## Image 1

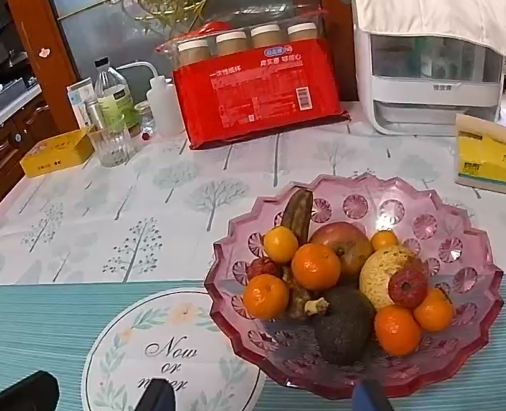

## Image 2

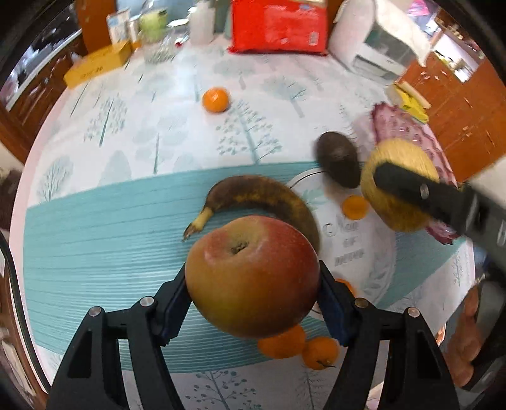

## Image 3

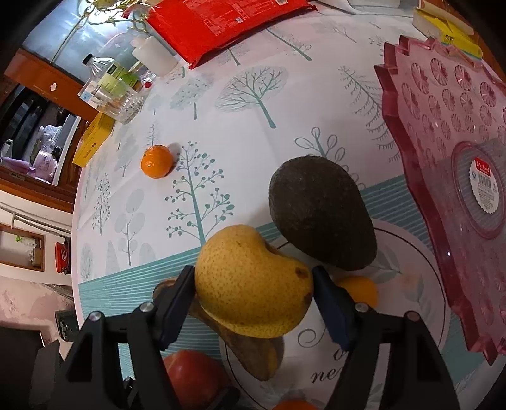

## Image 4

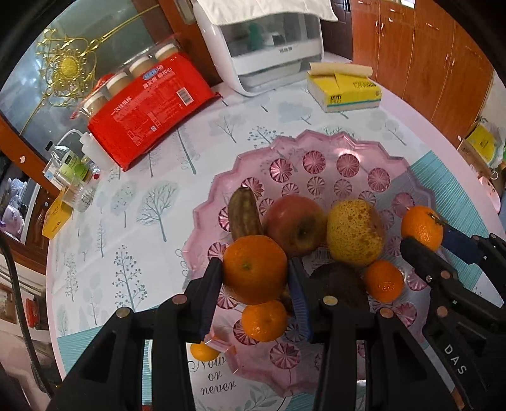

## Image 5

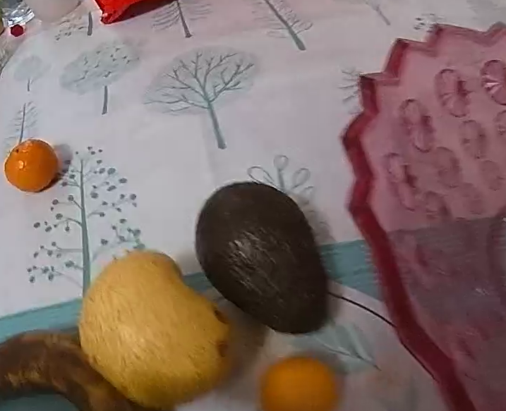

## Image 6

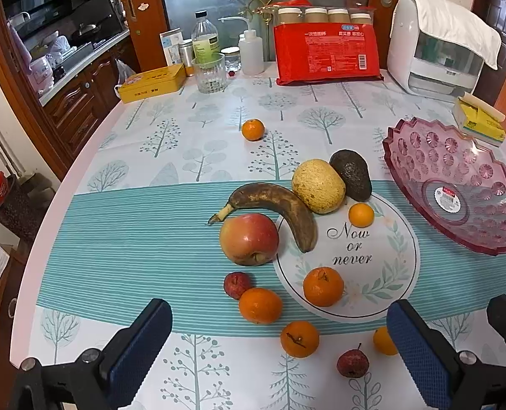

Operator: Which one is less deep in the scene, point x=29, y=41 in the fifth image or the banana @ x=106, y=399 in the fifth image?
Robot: the banana @ x=106, y=399 in the fifth image
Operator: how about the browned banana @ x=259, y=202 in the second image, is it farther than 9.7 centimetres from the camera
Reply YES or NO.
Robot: YES
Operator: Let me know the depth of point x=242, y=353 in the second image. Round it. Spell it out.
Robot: sixteen centimetres
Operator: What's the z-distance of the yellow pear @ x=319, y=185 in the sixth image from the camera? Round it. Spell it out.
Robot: thirty-one centimetres
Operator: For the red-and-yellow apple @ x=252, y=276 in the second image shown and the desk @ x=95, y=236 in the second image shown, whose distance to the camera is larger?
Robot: the desk
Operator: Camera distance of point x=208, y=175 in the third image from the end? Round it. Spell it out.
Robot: thirty-two centimetres
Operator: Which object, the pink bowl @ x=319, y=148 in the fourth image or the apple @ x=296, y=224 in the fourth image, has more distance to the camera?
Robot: the pink bowl
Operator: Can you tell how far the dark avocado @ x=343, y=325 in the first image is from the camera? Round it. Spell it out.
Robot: twenty-nine centimetres
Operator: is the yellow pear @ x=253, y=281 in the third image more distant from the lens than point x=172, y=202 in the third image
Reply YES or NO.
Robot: NO
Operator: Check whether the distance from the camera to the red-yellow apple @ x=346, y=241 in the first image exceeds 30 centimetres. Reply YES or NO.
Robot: YES
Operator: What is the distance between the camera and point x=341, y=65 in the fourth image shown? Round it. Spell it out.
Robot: twenty-six centimetres
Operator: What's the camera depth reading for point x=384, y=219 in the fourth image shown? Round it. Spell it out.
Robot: nineteen centimetres
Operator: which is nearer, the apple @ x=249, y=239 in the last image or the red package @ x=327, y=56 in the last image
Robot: the apple
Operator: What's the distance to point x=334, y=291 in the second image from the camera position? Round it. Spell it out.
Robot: eight centimetres
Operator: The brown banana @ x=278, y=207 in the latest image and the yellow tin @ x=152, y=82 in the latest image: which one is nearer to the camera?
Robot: the brown banana
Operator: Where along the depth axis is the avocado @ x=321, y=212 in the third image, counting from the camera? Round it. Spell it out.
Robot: ten centimetres
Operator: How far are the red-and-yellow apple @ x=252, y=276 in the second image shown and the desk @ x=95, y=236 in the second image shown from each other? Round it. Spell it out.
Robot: twenty-one centimetres
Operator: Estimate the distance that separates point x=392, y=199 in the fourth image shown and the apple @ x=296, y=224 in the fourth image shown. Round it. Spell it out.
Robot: thirteen centimetres
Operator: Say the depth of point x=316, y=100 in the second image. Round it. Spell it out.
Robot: thirty centimetres
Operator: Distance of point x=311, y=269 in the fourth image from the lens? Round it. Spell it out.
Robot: twenty-one centimetres
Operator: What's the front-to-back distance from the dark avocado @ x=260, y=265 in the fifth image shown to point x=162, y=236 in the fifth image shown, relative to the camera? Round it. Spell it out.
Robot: seven centimetres
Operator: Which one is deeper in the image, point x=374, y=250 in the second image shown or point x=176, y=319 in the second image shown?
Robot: point x=374, y=250 in the second image shown
